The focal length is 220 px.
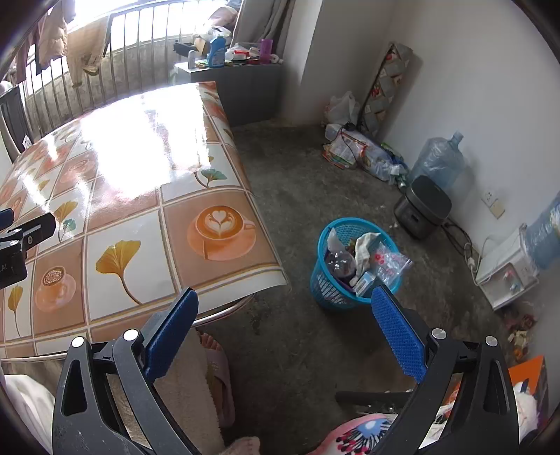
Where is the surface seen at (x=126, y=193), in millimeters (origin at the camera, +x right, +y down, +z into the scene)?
(-178, -42, 188)

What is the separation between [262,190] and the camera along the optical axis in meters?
0.88

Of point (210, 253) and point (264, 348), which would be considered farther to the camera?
point (264, 348)

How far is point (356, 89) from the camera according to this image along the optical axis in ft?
3.99

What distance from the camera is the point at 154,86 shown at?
154.5 cm

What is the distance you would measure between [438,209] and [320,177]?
22.58 inches

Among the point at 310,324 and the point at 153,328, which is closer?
the point at 153,328

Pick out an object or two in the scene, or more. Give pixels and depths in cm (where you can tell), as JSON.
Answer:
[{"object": "concrete floor", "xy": [301, 188], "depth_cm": 92.5}, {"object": "plastic bottle", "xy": [338, 261], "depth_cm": 49.0}, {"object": "dark rice cooker", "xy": [422, 206], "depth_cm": 76.3}, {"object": "clear bag", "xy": [389, 261]}, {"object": "water jug", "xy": [439, 162]}, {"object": "small carton", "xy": [364, 282], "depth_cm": 49.8}]

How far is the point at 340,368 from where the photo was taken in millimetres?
525

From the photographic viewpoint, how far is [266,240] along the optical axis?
0.647ft

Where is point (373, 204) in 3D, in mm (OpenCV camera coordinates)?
(411, -121, 960)

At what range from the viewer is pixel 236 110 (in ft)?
3.50

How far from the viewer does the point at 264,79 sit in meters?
1.01

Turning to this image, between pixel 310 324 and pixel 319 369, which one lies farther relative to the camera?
pixel 310 324

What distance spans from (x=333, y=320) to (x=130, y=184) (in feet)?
2.04

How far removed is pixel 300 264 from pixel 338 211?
312 millimetres

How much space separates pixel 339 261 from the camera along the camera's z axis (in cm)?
49.0

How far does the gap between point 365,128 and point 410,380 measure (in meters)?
1.44
